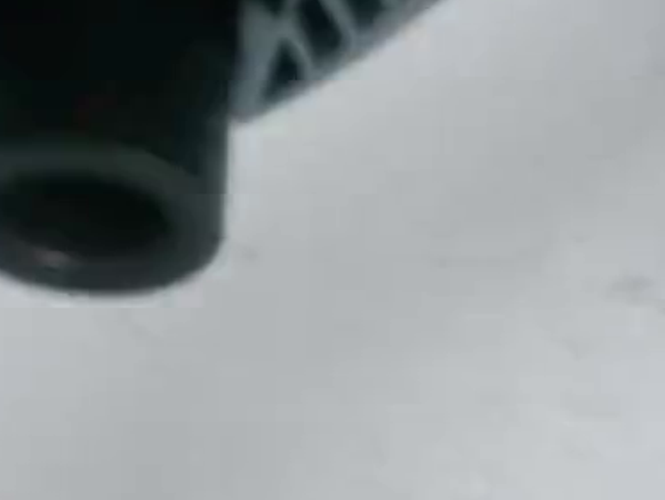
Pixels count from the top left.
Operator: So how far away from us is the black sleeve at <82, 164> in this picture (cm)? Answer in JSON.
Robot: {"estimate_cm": 7.8}
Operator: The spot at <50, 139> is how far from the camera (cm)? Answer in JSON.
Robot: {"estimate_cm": 7.6}
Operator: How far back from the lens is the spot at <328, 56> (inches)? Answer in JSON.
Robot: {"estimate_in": 3.6}
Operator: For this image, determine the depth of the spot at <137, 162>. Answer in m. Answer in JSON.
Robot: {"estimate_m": 0.078}
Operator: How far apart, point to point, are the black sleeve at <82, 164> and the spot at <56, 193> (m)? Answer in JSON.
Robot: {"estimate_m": 0.014}
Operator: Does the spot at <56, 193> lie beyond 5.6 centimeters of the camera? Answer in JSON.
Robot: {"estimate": true}
